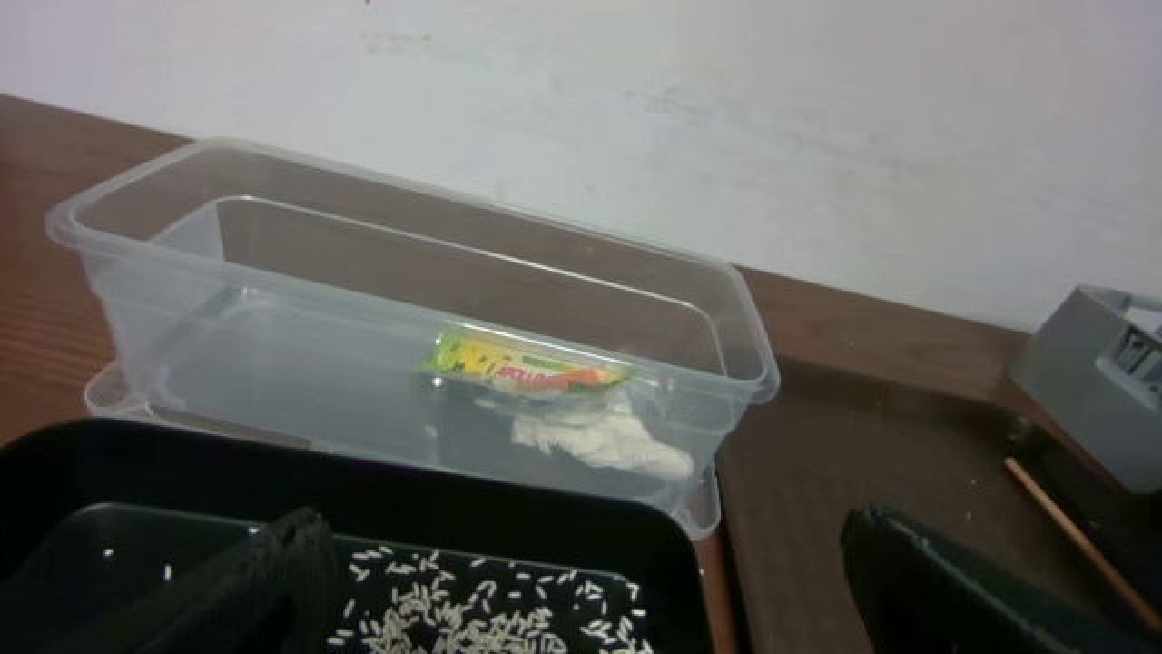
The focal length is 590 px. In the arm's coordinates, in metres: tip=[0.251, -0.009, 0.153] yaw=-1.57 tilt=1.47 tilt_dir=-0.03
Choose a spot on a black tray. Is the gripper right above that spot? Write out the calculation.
Black tray: at (147, 491)
Going straight down, the gripper lands: below the image
Error right in the image ≈ -0.148 m
Error up in the image ≈ 0.106 m
Image right, in the arm's axes = (cos(yaw), sin(yaw)) = (cos(-1.57), sin(-1.57)) = (0.001, -1.000)
Image up, in the arm's axes = (-sin(yaw), cos(yaw)) = (1.000, 0.001)
Move = error right × image right + error up × image up = -0.148 × (0.001, -1.000) + 0.106 × (1.000, 0.001) = (0.106, 0.148) m
Target = tip + move = (0.251, -0.009) + (0.106, 0.148) = (0.357, 0.139) m
Distance to move = √(0.106² + 0.148²) = 0.182 m
Lined up (within 0.02 m)? 0.182 ≥ 0.02, so no
